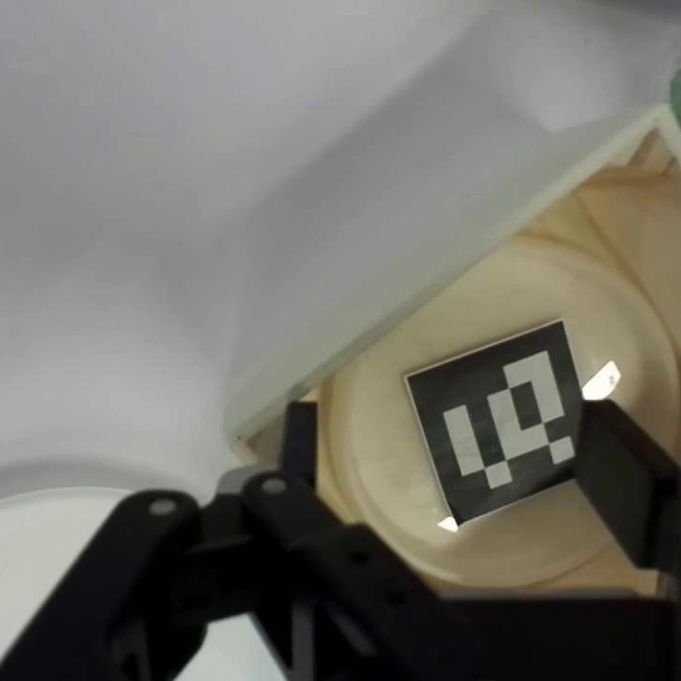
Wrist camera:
Query: How far should the jaws open to grab the black-and-white tag @ (496, 398)? A rough figure will do. Write numbers in words.
Result: fifty-six millimetres
